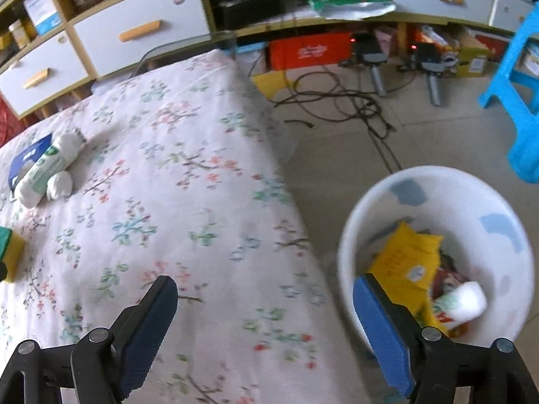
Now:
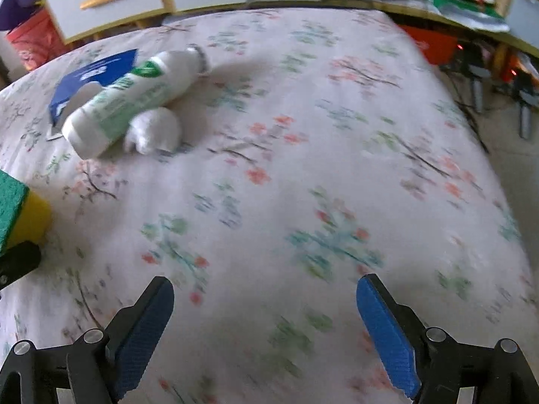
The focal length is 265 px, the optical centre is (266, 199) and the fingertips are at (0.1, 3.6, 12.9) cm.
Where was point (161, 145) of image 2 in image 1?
[61, 193]
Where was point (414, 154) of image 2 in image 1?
[190, 161]
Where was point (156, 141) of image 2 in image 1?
[59, 191]
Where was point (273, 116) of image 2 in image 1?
[116, 162]
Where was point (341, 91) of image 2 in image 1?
[156, 133]
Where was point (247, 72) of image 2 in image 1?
[109, 135]
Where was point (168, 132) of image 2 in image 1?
[64, 185]
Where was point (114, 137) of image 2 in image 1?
[41, 193]
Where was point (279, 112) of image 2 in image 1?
[119, 158]
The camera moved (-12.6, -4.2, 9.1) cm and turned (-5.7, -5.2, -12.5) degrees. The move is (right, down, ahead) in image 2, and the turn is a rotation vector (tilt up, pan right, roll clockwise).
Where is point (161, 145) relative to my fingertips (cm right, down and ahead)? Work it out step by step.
Match in image 1: (61, 193)
Lens distortion: too large to triangulate
Depth by eye ≈ 14.6 cm
Right of the camera ≈ -6.2 cm
Down from the camera ≈ -3.2 cm
From the fingertips = (right, down, depth) - fingertips = (-6.2, -3.2, 14.6) - (0.1, 3.6, 12.9) = (-6.3, -6.8, 1.7) cm
Between the fingers? no
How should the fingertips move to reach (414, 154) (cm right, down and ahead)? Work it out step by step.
Match in image 1: (190, 161)
Lens distortion: too large to triangulate
Depth by eye ≈ 14.0 cm
Right of the camera ≈ 9.0 cm
Down from the camera ≈ -2.7 cm
From the fingertips = (right, down, depth) - fingertips = (9.0, -2.7, 14.0) - (0.1, 3.6, 12.9) = (8.9, -6.3, 1.1) cm
Between the fingers? no
